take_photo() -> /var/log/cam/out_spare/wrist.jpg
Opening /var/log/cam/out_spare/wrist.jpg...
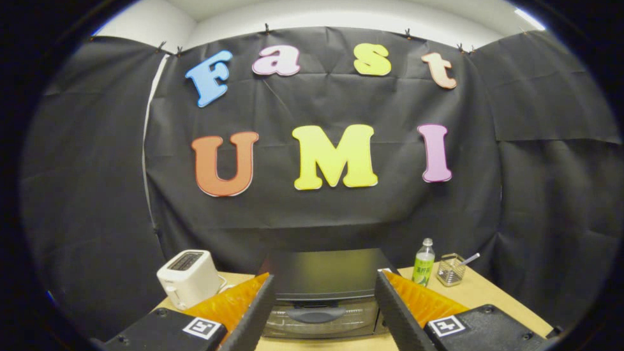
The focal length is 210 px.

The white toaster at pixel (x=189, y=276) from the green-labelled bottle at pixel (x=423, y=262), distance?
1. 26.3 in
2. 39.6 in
1. 26.3 in
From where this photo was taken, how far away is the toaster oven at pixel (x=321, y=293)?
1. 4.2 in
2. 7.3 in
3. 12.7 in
3. 12.7 in
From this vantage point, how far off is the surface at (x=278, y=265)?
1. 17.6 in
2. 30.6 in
1. 17.6 in
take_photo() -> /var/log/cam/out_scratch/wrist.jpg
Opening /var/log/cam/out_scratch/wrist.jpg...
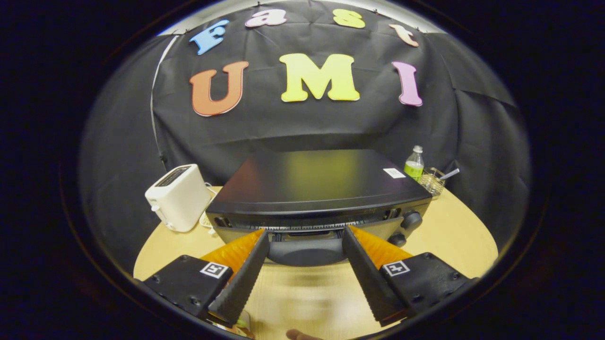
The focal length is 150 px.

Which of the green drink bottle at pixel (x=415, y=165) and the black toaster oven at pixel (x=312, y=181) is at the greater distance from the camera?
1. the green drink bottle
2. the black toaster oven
1. the green drink bottle
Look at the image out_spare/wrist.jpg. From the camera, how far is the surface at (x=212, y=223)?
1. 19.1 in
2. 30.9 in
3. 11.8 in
2. 30.9 in
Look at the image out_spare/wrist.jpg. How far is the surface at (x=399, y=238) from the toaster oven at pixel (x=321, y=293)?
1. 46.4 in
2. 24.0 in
2. 24.0 in
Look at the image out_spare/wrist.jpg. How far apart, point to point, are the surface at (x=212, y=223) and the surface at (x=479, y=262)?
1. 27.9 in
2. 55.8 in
2. 55.8 in
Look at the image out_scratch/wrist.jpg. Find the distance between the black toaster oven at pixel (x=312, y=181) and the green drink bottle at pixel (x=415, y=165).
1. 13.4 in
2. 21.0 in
1. 13.4 in
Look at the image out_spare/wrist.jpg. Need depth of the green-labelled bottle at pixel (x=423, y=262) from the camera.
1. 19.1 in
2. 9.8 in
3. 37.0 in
1. 19.1 in
